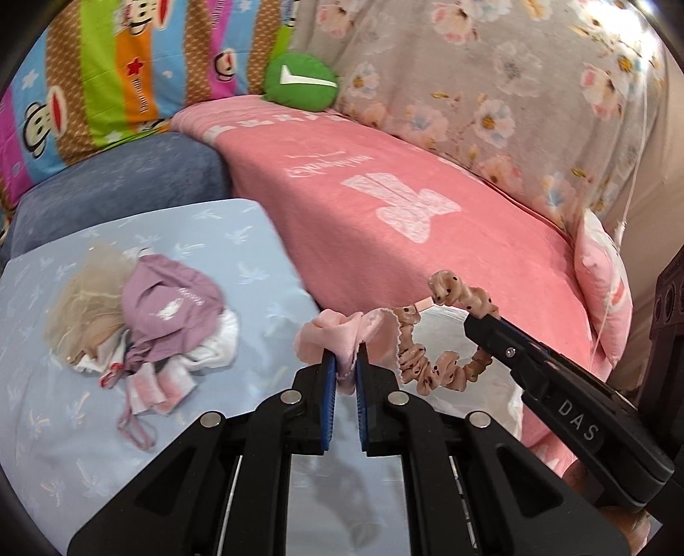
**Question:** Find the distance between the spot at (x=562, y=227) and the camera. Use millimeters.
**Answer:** 720

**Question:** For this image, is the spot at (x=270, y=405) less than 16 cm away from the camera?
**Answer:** Yep.

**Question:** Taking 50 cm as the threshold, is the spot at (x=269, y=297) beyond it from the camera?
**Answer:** Nope.

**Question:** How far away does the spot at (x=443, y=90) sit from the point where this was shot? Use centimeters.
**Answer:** 73.2

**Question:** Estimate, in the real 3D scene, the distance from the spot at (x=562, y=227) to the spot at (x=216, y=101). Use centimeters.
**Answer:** 143.1

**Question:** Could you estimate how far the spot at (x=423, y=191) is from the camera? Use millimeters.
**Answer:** 609

